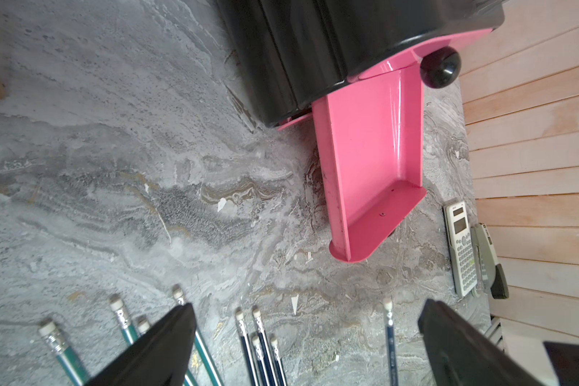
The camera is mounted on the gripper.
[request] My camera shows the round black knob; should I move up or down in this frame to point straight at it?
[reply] Up.
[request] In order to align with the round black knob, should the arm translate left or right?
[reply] Right.
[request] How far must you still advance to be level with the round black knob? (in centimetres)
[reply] 14.5 cm.
